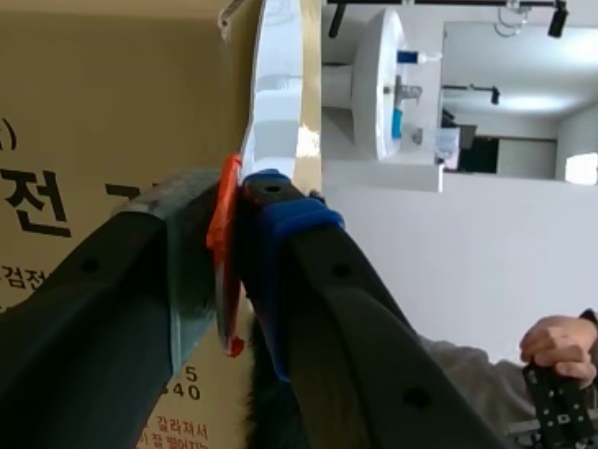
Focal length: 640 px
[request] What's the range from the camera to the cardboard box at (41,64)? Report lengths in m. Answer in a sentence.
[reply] The camera is separated from the cardboard box at (41,64) by 0.136 m.
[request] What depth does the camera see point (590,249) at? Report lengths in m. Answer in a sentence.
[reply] The z-distance from the camera to point (590,249) is 2.291 m.
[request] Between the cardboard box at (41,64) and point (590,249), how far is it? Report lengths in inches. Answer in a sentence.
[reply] In the real scene, point (590,249) and the cardboard box at (41,64) are separated by 95.3 in, point to point.
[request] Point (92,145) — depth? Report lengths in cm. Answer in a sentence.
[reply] From the lens, point (92,145) is about 14.5 cm away.
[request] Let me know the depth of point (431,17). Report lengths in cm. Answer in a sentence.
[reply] From the lens, point (431,17) is about 234.8 cm away.
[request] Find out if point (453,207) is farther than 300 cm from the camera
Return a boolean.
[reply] false
